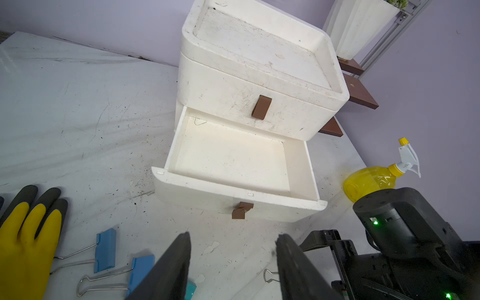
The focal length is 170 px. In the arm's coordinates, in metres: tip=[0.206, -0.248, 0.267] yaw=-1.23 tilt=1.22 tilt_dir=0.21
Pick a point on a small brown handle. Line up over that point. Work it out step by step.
Small brown handle: pixel (244, 206)
Where the gripper would land: (182, 283)
Gap right in the image ≈ 0.057 m
Gap up in the image ≈ 0.076 m
Image right, in the arm's axes = (cos(yaw), sin(yaw)) = (cos(-1.23), sin(-1.23)) = (0.334, -0.942)
Image up, in the arm's axes = (-sin(yaw), cos(yaw)) = (0.942, 0.334)
Move = gap right · image right + gap up · image up = 0.057 · (0.334, -0.942) + 0.076 · (0.942, 0.334) = (0.091, -0.028) m
Target = tip + move = (0.206, -0.248) + (0.091, -0.028) = (0.297, -0.276) m
Distance to move = √(0.091² + (-0.028)²) = 0.095 m
Already lined up (within 0.02 m)? 0.095 ≥ 0.02, so no
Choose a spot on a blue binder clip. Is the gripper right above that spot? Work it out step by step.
Blue binder clip: pixel (104, 260)
Where the gripper would land: (182, 283)
Gap right in the image ≈ -0.120 m
Gap up in the image ≈ 0.021 m
Image right, in the arm's axes = (cos(yaw), sin(yaw)) = (cos(-1.23), sin(-1.23)) = (0.334, -0.942)
Image up, in the arm's axes = (-sin(yaw), cos(yaw)) = (0.942, 0.334)
Move = gap right · image right + gap up · image up = -0.120 · (0.334, -0.942) + 0.021 · (0.942, 0.334) = (-0.020, 0.120) m
Target = tip + move = (0.206, -0.248) + (-0.020, 0.120) = (0.186, -0.128) m
Distance to move = √((-0.020)² + 0.120²) = 0.122 m
Lined up (within 0.02 m)? 0.122 ≥ 0.02, so no
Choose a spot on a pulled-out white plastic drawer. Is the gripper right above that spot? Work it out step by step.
Pulled-out white plastic drawer: pixel (230, 164)
Where the gripper would land: (182, 283)
Gap right in the image ≈ 0.046 m
Gap up in the image ≈ 0.171 m
Image right, in the arm's axes = (cos(yaw), sin(yaw)) = (cos(-1.23), sin(-1.23)) = (0.334, -0.942)
Image up, in the arm's axes = (-sin(yaw), cos(yaw)) = (0.942, 0.334)
Move = gap right · image right + gap up · image up = 0.046 · (0.334, -0.942) + 0.171 · (0.942, 0.334) = (0.176, 0.014) m
Target = tip + move = (0.206, -0.248) + (0.176, 0.014) = (0.382, -0.234) m
Distance to move = √(0.176² + 0.014²) = 0.177 m
Lined up (within 0.02 m)? 0.177 ≥ 0.02, so no
